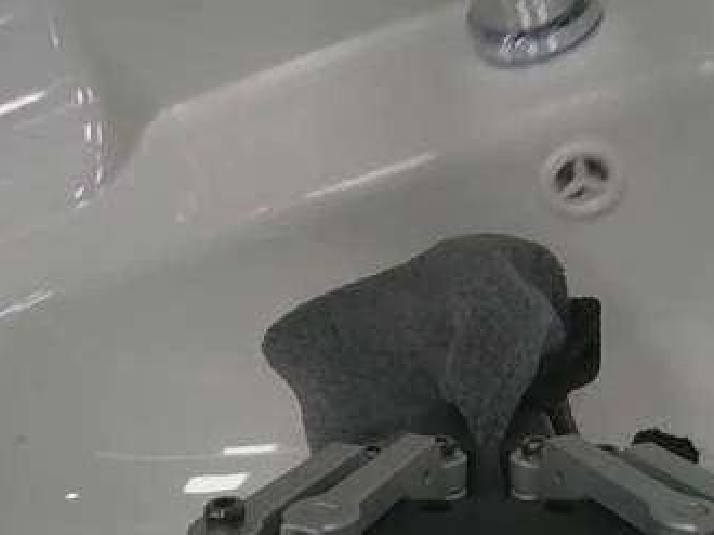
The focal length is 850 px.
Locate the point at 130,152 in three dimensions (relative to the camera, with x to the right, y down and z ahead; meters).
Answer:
(-0.095, -0.049, 0.368)

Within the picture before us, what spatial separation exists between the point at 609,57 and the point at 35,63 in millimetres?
239

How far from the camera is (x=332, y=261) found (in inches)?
12.10

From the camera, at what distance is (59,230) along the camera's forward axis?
0.35m

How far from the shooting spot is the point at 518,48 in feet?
0.98

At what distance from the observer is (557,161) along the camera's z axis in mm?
279

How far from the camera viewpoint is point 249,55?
0.36m

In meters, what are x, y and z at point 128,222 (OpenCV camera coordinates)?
(-0.088, -0.018, 0.337)

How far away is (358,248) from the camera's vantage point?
303 millimetres

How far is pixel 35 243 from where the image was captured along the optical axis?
13.93 inches

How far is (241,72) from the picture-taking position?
14.41 inches

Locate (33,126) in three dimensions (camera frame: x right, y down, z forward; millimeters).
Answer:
(-138, -61, 375)

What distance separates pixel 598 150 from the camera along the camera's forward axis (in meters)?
0.27
